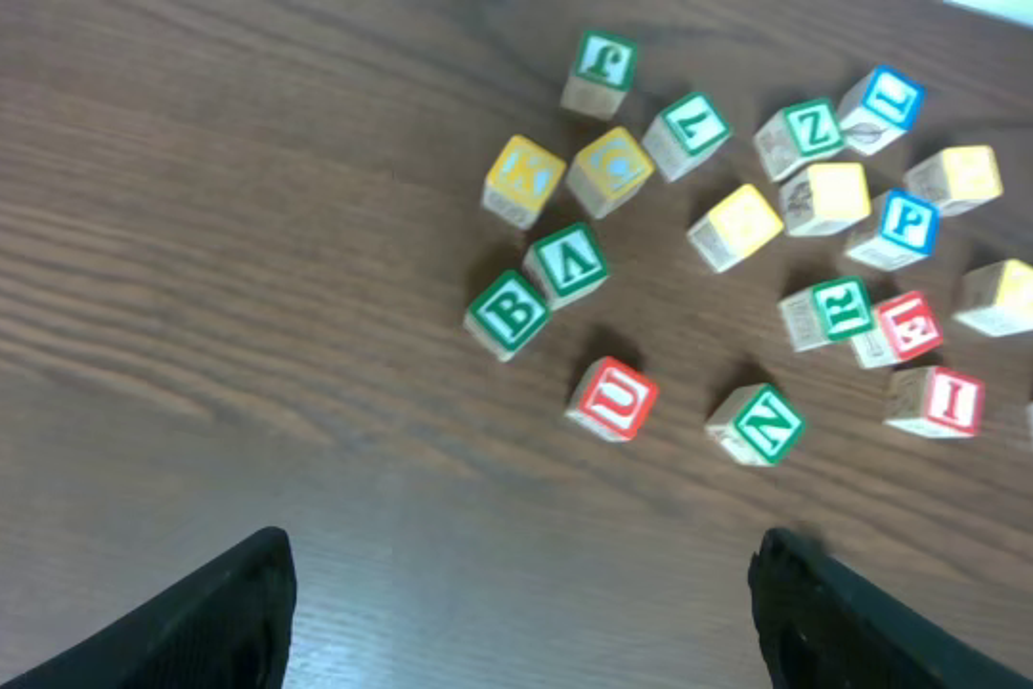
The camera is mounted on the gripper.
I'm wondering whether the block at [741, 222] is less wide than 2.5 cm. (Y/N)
N
